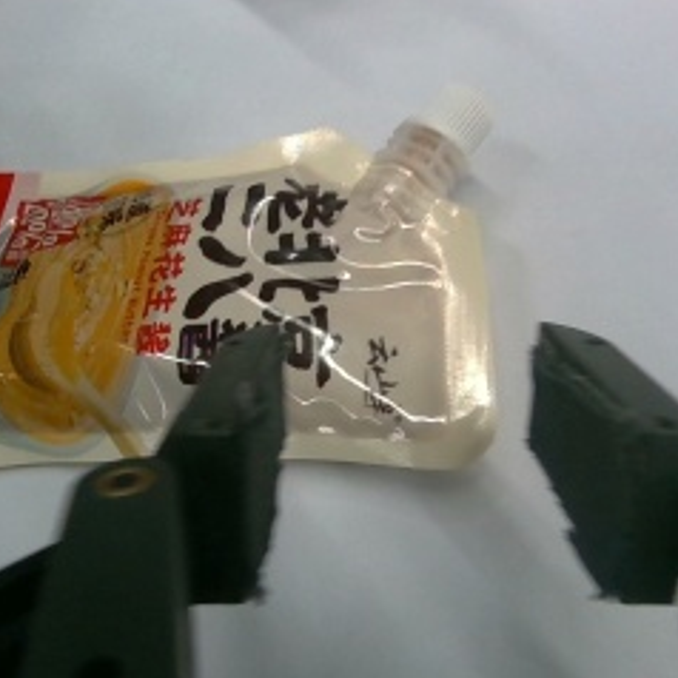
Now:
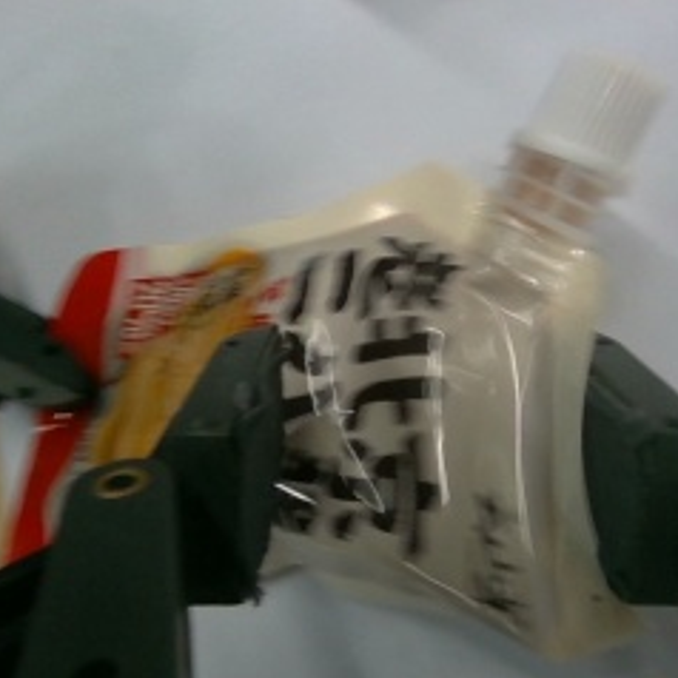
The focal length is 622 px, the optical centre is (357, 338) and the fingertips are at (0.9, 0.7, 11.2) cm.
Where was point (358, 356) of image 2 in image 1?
[270, 258]
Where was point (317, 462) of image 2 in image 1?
[228, 330]
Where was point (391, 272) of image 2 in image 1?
[296, 201]
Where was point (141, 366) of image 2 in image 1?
[47, 268]
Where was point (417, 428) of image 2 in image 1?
[325, 303]
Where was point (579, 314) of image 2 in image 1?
[458, 235]
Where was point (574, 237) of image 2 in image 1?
[438, 188]
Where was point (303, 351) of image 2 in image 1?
[221, 251]
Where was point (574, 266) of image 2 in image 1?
[440, 205]
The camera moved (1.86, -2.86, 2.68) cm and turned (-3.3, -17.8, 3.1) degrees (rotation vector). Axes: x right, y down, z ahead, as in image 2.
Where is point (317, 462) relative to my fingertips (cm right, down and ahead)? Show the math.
In image 1: (228, 330)
Lens distortion: small
With the camera's turn undone = (228, 330) rotated by (3.3, 17.8, -3.1) degrees = (422, 296)
Parallax in y = 296 - 462 = -166 px
Pixels from centre = 296 - 338 = -42 px
Depth = (focal length * move down - pixels from centre * move ahead) / parallax = (622 * (-2.86) - (-42) * 2.68) / (-166) = (-1778.92 - (-112.56)) / (-166) = -1666.36 / (-166) = 10.0 cm
Right of the camera = (x - centre x) * depth / focal length = (317 - 357) * 10.0 / 622 = -0.6 cm
Down from the camera = (y - centre y) * depth / focal length = (462 - 338) * 10.0 / 622 = 2.0 cm
From the fingertips = (right, down, depth) - fingertips = (-0.6, 2.0, 10.0) - (0.9, 0.7, 11.2) = (-1.5, 1.3, -1.2) cm
If I closed now, would that point be between the fingertips? yes
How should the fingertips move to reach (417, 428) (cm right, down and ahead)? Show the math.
In image 1: (325, 303)
Lens distortion: small
With the camera's turn undone = (325, 303) rotated by (3.3, 17.8, -3.1) degrees = (519, 261)
Parallax in y = 261 - 428 = -167 px
Pixels from centre = 261 - 338 = -77 px
Depth = (focal length * move down - pixels from centre * move ahead) / parallax = (622 * (-2.86) - (-77) * 2.68) / (-167) = (-1778.92 - (-206.36)) / (-167) = -1572.56 / (-167) = 9.4 cm
Right of the camera = (x - centre x) * depth / focal length = (417 - 357) * 9.4 / 622 = 0.9 cm
Down from the camera = (y - centre y) * depth / focal length = (428 - 338) * 9.4 / 622 = 1.4 cm
From the fingertips = (right, down, depth) - fingertips = (0.9, 1.4, 9.4) - (0.9, 0.7, 11.2) = (0.0, 0.7, -1.8) cm
If I closed now, would that point be between the fingertips? yes
